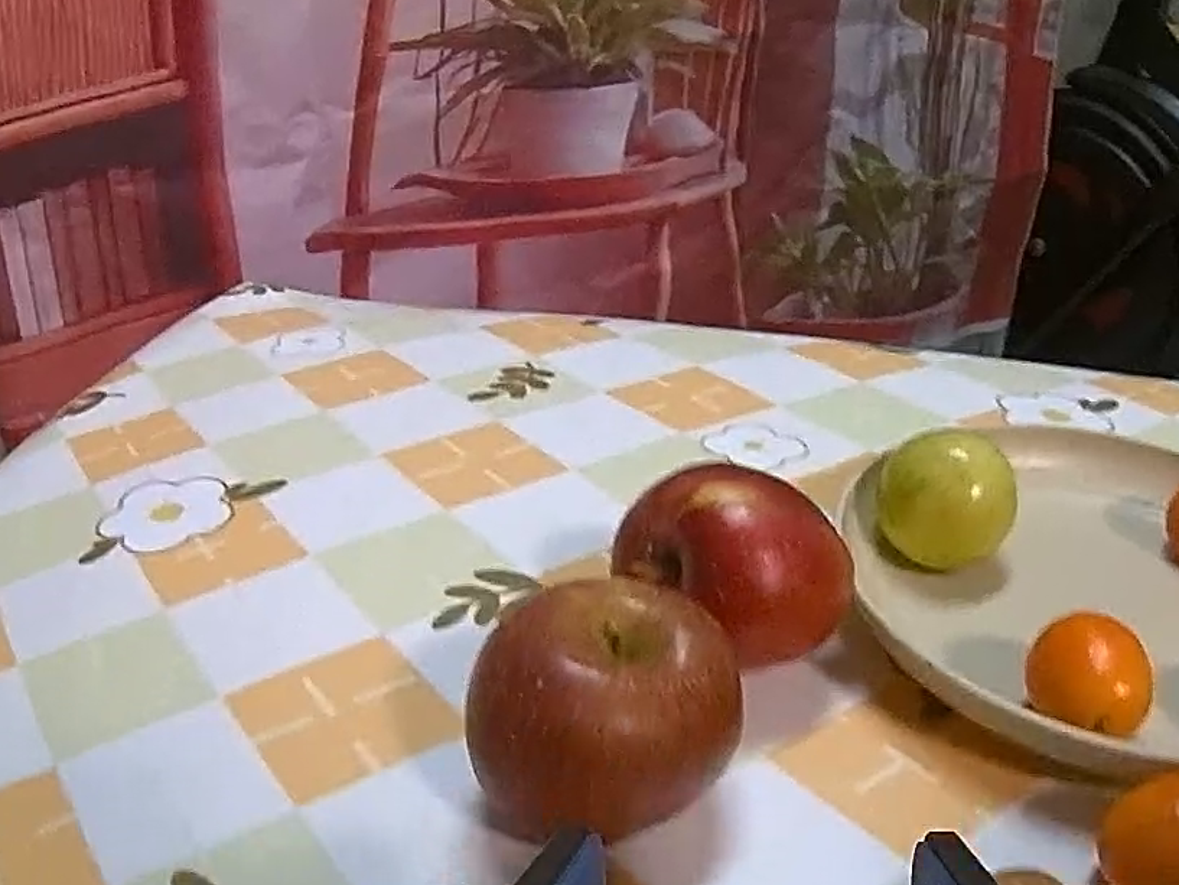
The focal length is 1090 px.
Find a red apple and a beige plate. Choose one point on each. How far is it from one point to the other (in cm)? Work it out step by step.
Red apple: pixel (745, 545), depth ≈ 28.7 cm
Beige plate: pixel (1090, 532), depth ≈ 40.1 cm
Gap in the image plane ≈ 13.2 cm
Depth gap = 40.1 - 28.7 = 11.4 cm
Total distance = √(gap in the image plane² + depth gap²) = √(13.2² + 11.4²) = 17.4 cm
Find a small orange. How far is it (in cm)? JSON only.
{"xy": [1090, 669], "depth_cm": 28.4}
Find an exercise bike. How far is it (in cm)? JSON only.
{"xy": [1130, 277], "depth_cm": 139.1}
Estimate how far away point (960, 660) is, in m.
0.330
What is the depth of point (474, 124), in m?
0.834
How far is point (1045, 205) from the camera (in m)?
1.445
